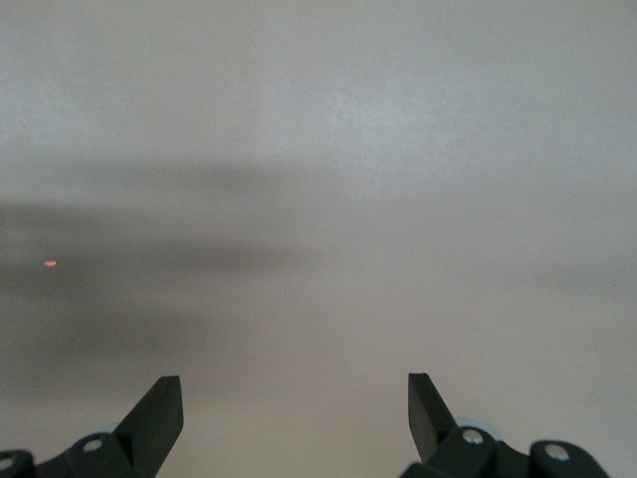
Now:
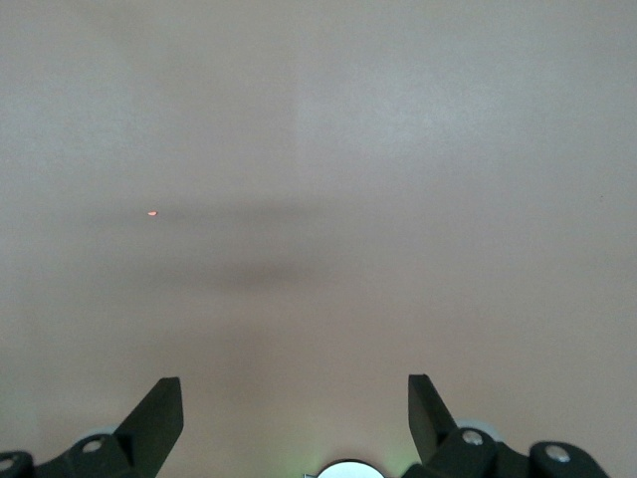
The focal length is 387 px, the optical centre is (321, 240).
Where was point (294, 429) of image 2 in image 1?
out of view
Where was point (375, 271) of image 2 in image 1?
[340, 355]
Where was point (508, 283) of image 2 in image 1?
[497, 376]
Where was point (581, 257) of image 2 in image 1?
[582, 350]
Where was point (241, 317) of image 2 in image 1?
hidden
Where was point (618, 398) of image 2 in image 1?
out of view
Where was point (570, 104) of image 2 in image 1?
[590, 173]
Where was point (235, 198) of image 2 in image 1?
[163, 255]
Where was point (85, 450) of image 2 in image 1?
on the gripper
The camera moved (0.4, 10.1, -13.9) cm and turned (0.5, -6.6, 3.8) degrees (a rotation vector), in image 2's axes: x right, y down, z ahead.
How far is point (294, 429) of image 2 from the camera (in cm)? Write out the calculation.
Match in image 1: out of view, so can't triangulate
Estimated depth ≈ 71.6 cm
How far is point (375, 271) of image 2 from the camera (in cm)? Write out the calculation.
Match in image 1: (340, 355)
Lens distortion: small
With the camera's turn undone = (340, 355) rotated by (-0.5, 6.6, -3.8) degrees = (393, 357)
Disparity in y = 357 - 271 = 86 px
Pixels from centre = 357 - 240 = 117 px
Depth = (focal length × move down - pixels from centre × move ahead) / disparity = (387 × 10.1 - 117 × (-13.9)) / 86 = (3908.7 - (-1626.3)) / 86 = 5535 / 86 = 64.4 cm
